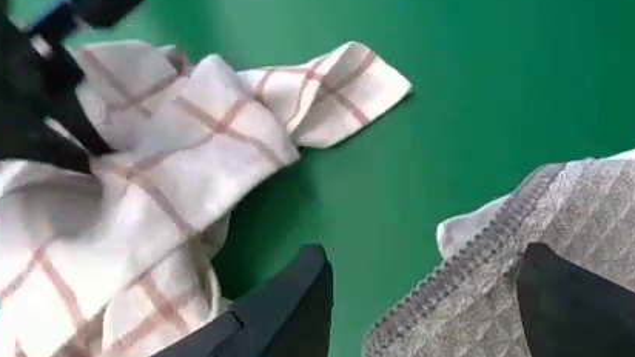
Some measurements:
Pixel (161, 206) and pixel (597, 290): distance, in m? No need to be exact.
0.26 m

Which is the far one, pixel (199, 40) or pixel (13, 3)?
pixel (13, 3)

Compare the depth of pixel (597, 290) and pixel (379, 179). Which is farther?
pixel (379, 179)

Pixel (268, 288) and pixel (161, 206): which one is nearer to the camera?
pixel (268, 288)

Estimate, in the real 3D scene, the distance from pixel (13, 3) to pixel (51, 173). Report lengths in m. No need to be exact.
0.31 m

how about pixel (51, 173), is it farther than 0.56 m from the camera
no

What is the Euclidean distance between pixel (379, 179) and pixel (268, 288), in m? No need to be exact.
0.25 m

